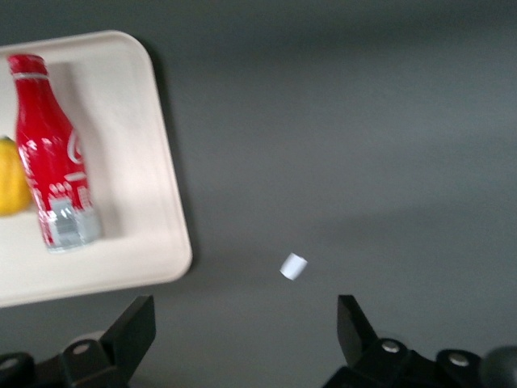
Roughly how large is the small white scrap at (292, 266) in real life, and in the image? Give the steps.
Real span: about 3.1 cm
Endpoints: (285, 277), (300, 256)
Span in the image = sqrt((300 - 285)^2 + (277 - 256)^2) = 26 px
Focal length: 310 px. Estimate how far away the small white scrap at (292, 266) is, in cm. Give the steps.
Depth = focal length * real span / span in the image = 310 * 3.1 / 26 = 37.0 cm
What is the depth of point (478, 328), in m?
0.39
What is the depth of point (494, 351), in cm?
39.0
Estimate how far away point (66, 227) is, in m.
0.31
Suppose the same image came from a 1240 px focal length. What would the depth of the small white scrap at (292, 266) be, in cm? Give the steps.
Depth = focal length * real span / span in the image = 1240 * 3.1 / 26 = 147.8 cm
